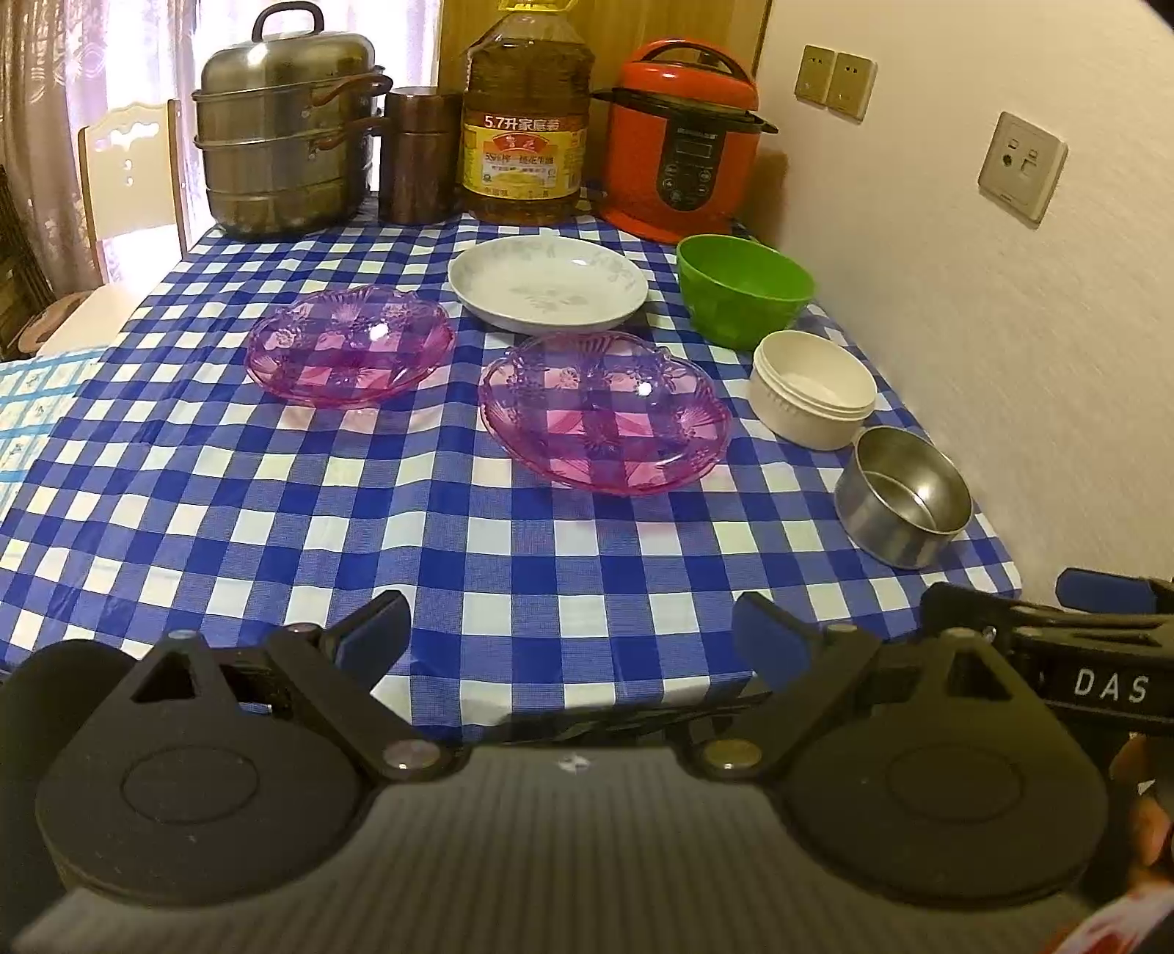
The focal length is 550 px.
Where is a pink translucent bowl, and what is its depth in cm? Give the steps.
Position in the image: (601, 412)
Opposite edges: (481, 383), (729, 440)
Size in pixels = sqrt((729 - 481)**2 + (440 - 383)**2) = 254 px
Actual size ~ 20.3 cm
Distance = focal length * actual size / size in pixels = 550 * 20.3 / 254 = 44.0 cm
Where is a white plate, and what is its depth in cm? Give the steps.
Position in the image: (523, 282)
Opposite edges: (454, 288), (646, 280)
Size in pixels = sqrt((646 - 454)**2 + (288 - 280)**2) = 192 px
Actual size ~ 20.0 cm
Distance = focal length * actual size / size in pixels = 550 * 20.0 / 192 = 57.3 cm
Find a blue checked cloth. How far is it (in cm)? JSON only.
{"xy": [181, 498], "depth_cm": 32.3}
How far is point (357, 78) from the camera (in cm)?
47.6
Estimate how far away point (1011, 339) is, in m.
0.36
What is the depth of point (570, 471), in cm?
38.9
